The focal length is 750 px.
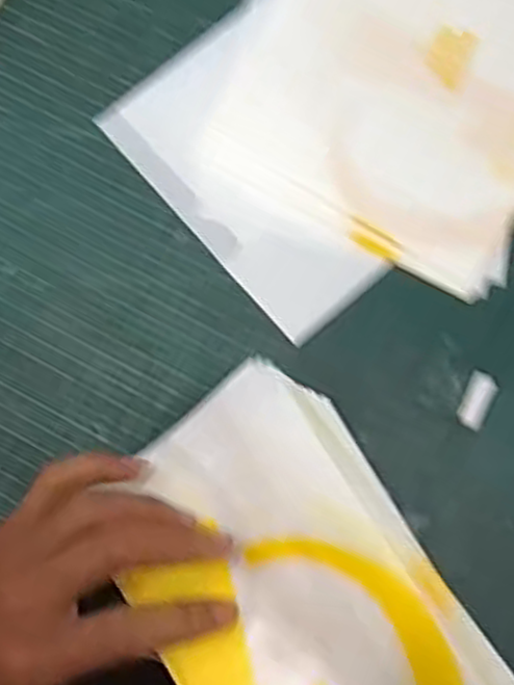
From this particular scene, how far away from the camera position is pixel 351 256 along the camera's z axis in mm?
429

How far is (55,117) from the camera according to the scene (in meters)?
0.433

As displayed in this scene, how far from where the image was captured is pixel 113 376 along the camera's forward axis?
0.406 meters

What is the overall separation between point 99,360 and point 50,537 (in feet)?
0.413

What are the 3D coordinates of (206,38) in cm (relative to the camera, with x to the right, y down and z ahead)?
(-3.1, -18.4, 45.1)

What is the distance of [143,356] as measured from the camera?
0.410 m

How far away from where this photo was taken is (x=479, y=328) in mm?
429

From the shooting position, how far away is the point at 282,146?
0.443 meters

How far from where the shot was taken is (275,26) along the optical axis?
45.4 cm

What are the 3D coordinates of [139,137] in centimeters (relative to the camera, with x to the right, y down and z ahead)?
(-6.9, -12.1, 43.5)

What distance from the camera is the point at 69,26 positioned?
445mm

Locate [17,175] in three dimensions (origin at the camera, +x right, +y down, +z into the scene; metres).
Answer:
(-0.139, -0.097, 0.424)

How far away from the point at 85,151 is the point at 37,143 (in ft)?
0.093

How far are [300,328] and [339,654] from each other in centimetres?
16.7

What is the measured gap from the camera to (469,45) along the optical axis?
46.3cm

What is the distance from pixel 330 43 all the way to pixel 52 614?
0.354 metres

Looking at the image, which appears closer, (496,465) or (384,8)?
(496,465)

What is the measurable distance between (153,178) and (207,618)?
0.248 meters

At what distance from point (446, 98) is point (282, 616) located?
0.310 meters

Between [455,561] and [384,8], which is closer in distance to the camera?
[455,561]
